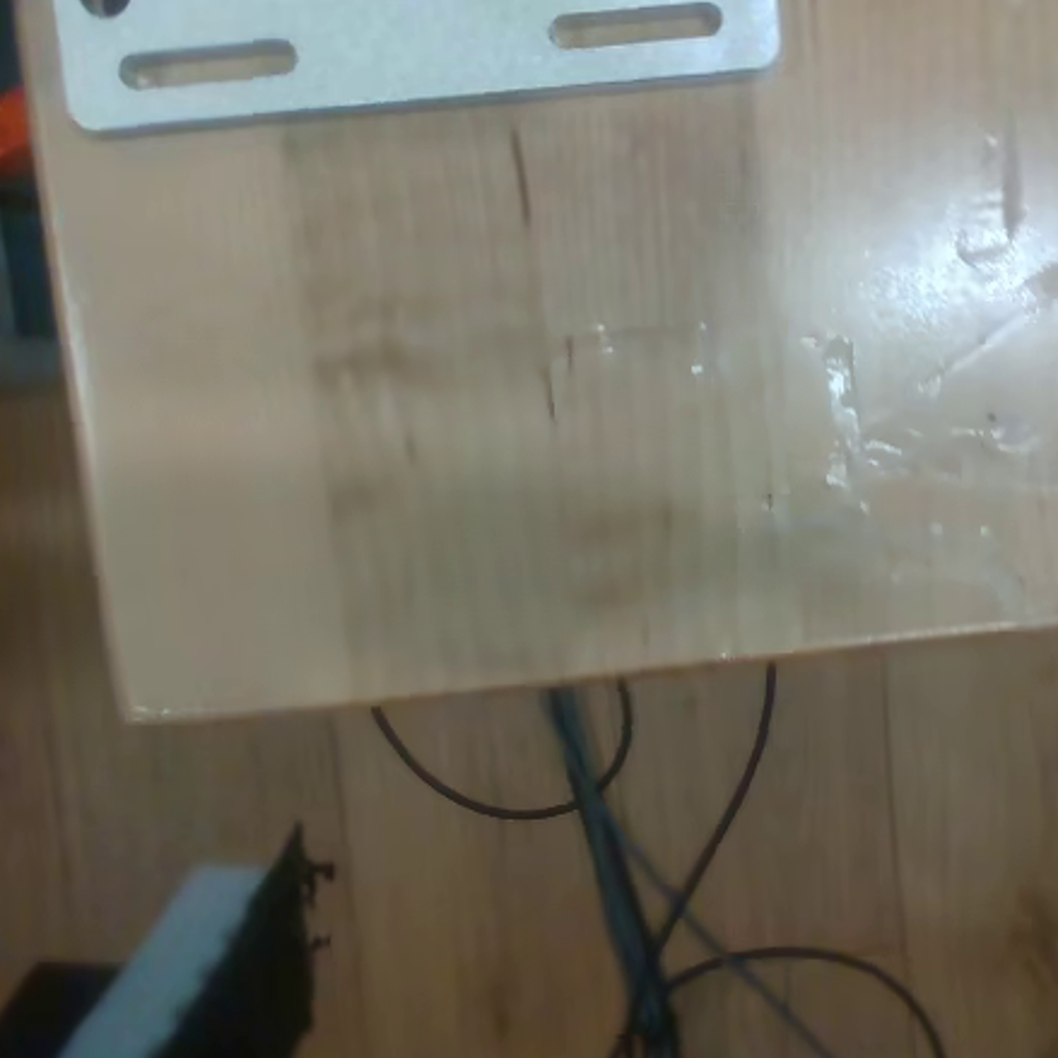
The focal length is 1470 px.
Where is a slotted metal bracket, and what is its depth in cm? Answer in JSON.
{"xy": [418, 46], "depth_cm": 26.5}
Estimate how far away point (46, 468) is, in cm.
93.3
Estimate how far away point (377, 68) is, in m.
0.265
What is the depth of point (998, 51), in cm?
27.9
